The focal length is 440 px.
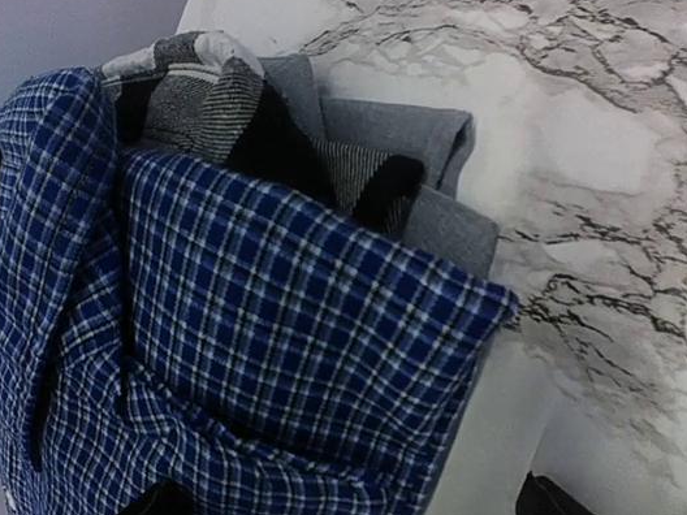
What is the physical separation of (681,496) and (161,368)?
0.124 meters

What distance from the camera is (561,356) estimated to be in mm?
94

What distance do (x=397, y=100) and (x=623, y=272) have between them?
0.278 ft

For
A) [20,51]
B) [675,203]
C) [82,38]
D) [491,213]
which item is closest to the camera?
[675,203]

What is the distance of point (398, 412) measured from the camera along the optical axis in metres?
0.085

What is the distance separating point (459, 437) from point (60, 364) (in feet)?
0.346

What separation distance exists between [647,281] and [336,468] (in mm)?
81

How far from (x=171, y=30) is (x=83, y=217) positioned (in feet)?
0.890

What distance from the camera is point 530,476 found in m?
0.086

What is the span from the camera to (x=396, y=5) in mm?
138

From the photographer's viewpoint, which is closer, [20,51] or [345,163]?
[345,163]

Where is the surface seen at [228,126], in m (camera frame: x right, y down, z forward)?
(-0.025, -0.028, 0.090)

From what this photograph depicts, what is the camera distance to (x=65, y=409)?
0.093 metres

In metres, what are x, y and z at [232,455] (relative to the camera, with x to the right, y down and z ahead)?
(-0.022, 0.039, 0.080)

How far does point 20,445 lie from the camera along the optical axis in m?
0.099

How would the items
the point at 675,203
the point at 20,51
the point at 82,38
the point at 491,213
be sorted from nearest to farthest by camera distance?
1. the point at 675,203
2. the point at 491,213
3. the point at 20,51
4. the point at 82,38

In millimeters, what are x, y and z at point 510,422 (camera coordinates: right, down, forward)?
(42, 41, 99)

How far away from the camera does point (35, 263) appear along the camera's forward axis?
0.284ft

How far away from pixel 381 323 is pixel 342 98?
0.096 m

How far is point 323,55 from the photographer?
0.157 m

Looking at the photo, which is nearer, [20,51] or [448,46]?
[448,46]

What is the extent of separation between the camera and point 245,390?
0.280 ft

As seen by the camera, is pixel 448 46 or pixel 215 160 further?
pixel 448 46
